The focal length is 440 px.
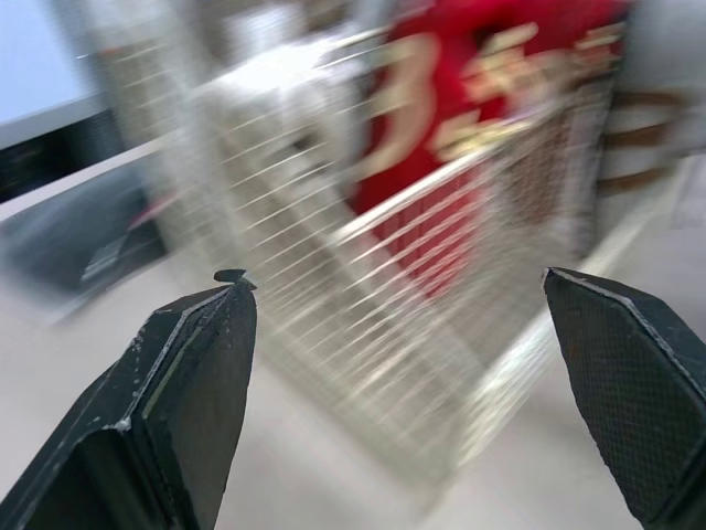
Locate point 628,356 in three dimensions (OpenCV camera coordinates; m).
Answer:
(0.044, 0.016, 0.070)

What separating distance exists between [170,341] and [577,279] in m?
0.077

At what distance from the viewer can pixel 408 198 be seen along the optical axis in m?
0.194

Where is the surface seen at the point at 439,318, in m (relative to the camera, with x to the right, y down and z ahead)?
(0.056, 0.040, 0.299)

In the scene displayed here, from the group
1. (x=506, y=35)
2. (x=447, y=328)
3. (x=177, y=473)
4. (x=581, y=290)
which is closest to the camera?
(x=177, y=473)

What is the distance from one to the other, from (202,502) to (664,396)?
7.0 centimetres

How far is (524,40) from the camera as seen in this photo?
0.631 ft

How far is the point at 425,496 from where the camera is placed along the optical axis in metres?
0.217

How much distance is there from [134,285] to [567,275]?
33.5 cm

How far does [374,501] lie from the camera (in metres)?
0.216

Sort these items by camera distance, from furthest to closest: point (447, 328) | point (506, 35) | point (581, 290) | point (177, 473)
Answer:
1. point (447, 328)
2. point (506, 35)
3. point (581, 290)
4. point (177, 473)

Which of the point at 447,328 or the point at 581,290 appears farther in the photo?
the point at 447,328

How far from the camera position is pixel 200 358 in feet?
0.220

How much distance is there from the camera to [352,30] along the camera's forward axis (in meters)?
0.190

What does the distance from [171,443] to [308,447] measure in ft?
0.648

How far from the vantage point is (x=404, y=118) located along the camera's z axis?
0.182 meters

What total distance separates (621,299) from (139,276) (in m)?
0.354

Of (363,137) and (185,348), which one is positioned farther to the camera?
(363,137)

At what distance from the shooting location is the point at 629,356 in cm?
7.0

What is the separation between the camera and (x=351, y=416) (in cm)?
24.9

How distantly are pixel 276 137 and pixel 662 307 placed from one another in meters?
0.161

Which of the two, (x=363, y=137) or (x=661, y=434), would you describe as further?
(x=363, y=137)

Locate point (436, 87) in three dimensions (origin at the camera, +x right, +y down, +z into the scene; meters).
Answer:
(0.032, -0.070, 0.178)
